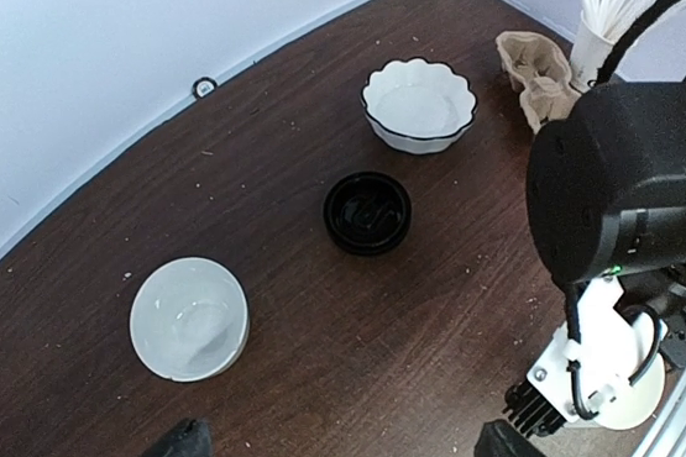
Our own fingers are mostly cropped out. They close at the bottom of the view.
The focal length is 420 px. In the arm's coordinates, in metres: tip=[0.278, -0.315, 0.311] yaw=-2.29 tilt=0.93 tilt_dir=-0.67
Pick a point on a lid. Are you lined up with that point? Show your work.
Lid: at (368, 213)
Going straight down, the gripper lands at: (363, 441)
Offset right in the image ≈ 0.010 m
Offset up in the image ≈ 0.229 m
Image right, in the arm's axes = (cos(yaw), sin(yaw)) = (cos(-2.29), sin(-2.29)) = (-0.659, -0.752)
Image up, in the arm's axes = (-sin(yaw), cos(yaw)) = (0.752, -0.659)
Move = offset right × image right + offset up × image up = 0.010 × (-0.659, -0.752) + 0.229 × (0.752, -0.659) = (0.166, -0.158) m
Target = tip + move = (0.278, -0.315) + (0.166, -0.158) = (0.444, -0.473) m
Length of the move = √(0.166² + (-0.158)²) = 0.229 m
Lined up (within 0.02 m)? 0.229 ≥ 0.02, so no
